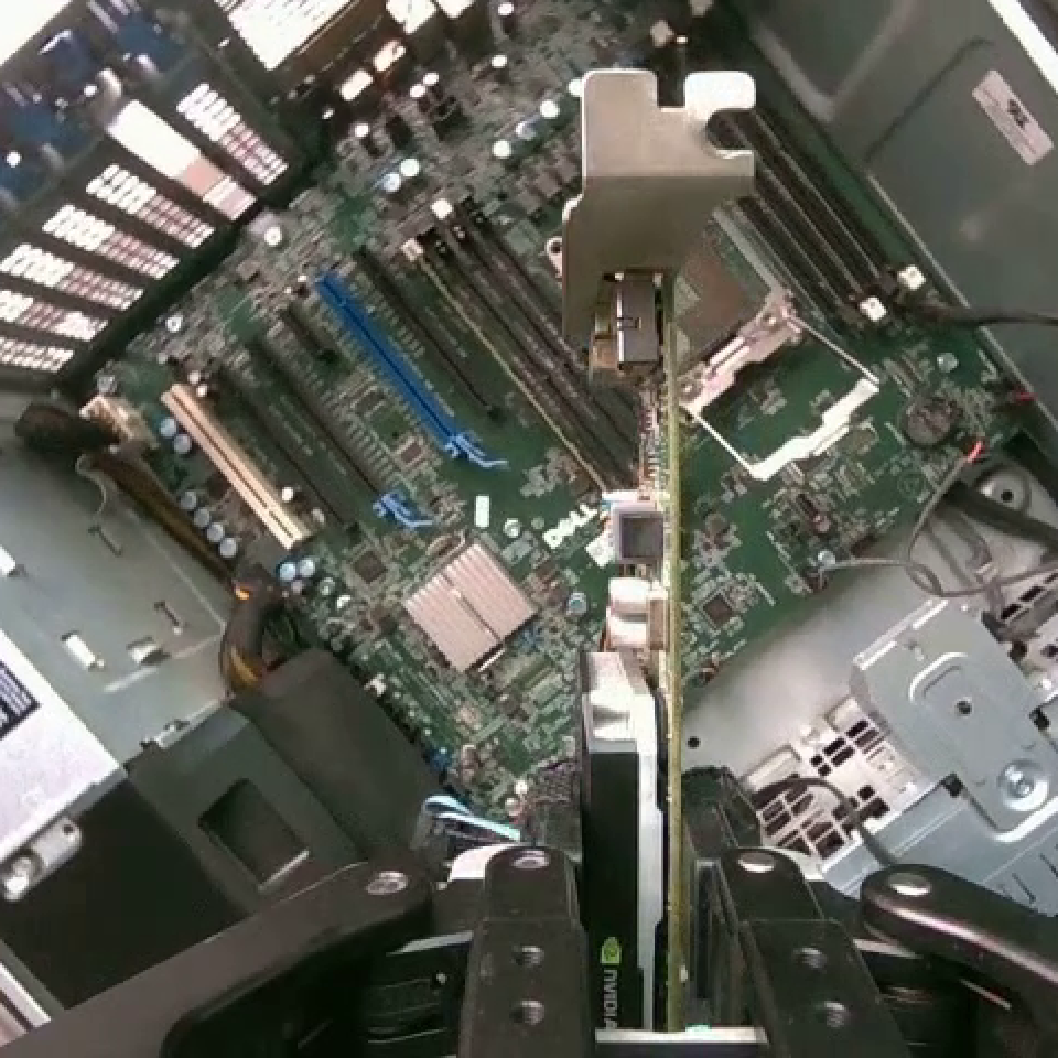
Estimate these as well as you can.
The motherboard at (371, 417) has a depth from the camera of 38.6 centimeters.
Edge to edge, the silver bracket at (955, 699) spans 5.1 centimeters.
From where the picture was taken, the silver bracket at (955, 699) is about 31.2 centimeters away.
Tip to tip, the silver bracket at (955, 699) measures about 8.6 centimeters.
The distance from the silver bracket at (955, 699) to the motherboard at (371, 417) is 26.5 centimeters.
